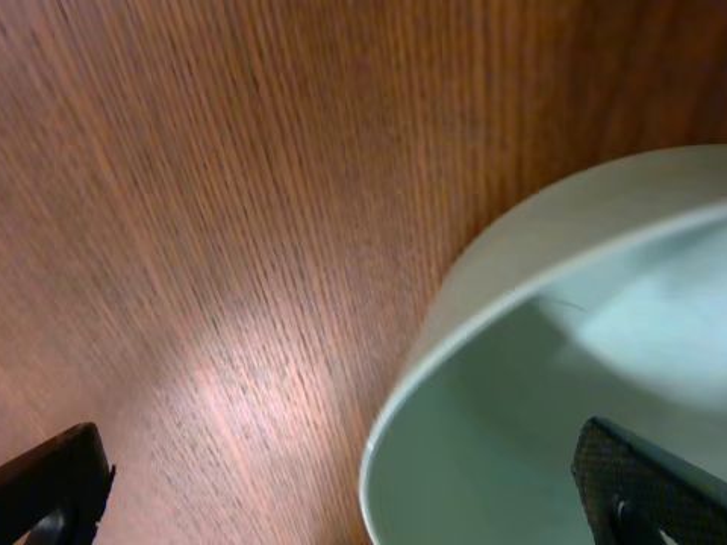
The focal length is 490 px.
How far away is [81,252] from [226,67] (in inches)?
2.63

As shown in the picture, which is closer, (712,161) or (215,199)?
(712,161)

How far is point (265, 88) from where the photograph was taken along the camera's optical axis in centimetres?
9.9

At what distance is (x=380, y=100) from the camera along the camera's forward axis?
97mm

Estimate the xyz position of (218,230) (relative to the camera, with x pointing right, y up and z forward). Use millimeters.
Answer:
(-35, 10, 118)

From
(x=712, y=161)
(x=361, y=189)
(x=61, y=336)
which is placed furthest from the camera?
(x=61, y=336)

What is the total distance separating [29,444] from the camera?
0.18 metres

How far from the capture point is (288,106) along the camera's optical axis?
0.10 metres

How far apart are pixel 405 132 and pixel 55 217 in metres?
0.09

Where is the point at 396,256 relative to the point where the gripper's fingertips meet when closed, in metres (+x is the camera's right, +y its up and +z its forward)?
(0.012, 0.038, 0.021)

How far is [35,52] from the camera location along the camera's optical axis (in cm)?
10.0

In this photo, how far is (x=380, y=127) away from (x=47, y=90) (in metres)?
0.07

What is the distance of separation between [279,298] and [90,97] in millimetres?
63

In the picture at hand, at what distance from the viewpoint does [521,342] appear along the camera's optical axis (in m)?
0.12

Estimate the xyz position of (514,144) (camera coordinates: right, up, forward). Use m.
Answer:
(0.030, 0.025, 0.098)

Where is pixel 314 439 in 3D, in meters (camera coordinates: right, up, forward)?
(-0.016, -0.053, 0.156)

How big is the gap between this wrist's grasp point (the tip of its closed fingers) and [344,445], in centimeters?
6.4

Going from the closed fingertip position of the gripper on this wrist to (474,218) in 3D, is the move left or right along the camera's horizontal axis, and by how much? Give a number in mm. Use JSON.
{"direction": "right", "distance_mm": 28}

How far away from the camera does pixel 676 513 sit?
0.228ft

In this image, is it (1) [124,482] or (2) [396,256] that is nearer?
(2) [396,256]

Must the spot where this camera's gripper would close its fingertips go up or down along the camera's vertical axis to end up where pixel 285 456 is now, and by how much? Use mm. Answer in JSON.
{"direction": "down", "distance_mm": 27}

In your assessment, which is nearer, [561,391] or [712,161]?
[712,161]

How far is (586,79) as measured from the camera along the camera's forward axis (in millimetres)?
90

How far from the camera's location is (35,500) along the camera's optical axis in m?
0.07

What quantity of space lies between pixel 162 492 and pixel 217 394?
6.7cm

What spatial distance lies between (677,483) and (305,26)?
0.10 m

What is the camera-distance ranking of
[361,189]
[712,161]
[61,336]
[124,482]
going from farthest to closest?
[124,482] → [61,336] → [361,189] → [712,161]
